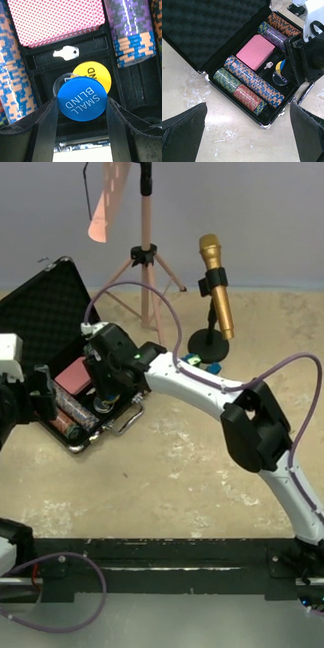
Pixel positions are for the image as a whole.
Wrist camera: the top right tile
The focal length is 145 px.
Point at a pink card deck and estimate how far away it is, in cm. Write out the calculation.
Pixel: (255, 52)
Edges: (246, 43), (265, 60)
Size in the image = √((265 - 246)² + (60 - 43)²) = 25 px
Actual size ≈ 7.2 cm
Depth = focal length · actual size / size in the image = 145 · 7.2 / 25 = 41.8 cm
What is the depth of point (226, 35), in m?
0.383
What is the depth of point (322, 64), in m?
0.244
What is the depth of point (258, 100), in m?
0.353
